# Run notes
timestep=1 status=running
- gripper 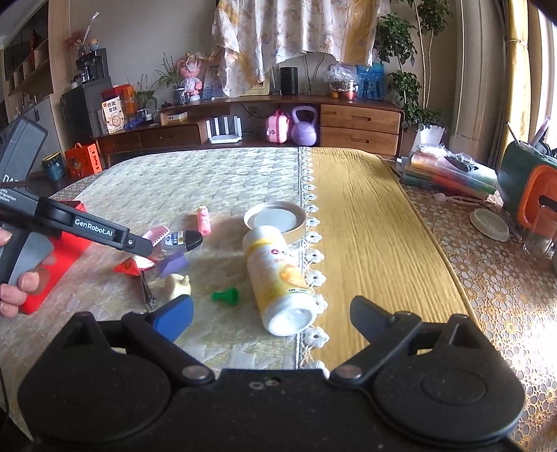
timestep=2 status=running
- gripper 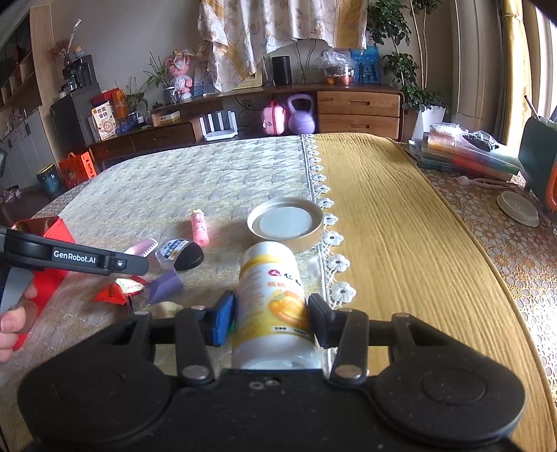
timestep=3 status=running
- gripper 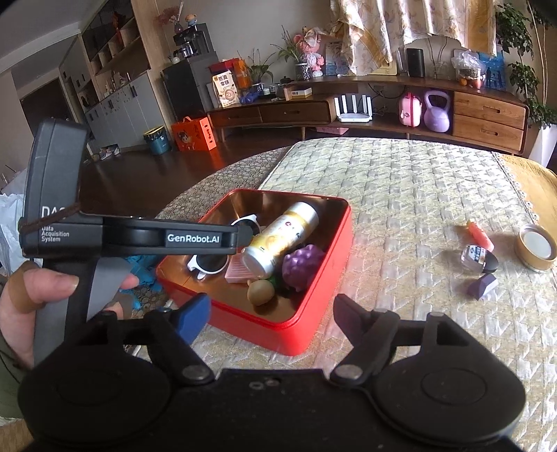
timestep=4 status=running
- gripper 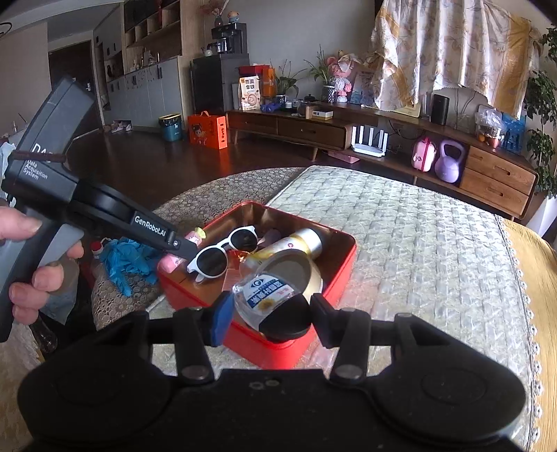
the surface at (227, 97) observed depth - 209.0 centimeters
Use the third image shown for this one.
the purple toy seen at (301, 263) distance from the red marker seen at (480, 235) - 24.7 centimeters
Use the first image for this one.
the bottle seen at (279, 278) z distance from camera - 20.2 centimeters
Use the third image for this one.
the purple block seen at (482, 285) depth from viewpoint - 21.1 centimeters
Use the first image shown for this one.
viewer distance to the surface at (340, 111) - 138.8 centimeters
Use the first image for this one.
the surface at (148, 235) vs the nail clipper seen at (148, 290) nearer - the nail clipper seen at (148, 290)
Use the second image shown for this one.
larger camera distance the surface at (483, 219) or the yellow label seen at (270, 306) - the surface at (483, 219)
